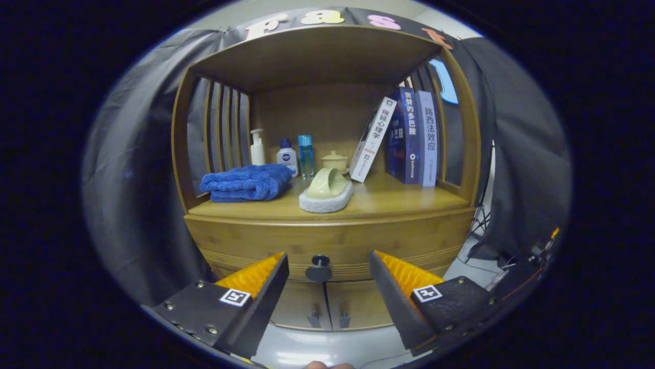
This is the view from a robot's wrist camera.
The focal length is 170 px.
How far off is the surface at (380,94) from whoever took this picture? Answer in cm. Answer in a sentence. Along the camera's viewing axis, the surface at (380,94) is 49 cm out.
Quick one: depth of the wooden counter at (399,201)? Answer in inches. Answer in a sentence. The depth of the wooden counter at (399,201) is 11 in.
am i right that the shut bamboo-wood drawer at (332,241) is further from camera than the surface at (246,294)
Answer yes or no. Yes
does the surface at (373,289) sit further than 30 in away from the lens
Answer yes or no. No
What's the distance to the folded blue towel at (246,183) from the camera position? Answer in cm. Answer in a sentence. In this image, the depth of the folded blue towel at (246,183) is roughly 28 cm.
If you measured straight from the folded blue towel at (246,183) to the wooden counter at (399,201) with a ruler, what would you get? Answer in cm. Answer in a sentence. The folded blue towel at (246,183) and the wooden counter at (399,201) sit about 27 cm from each other.
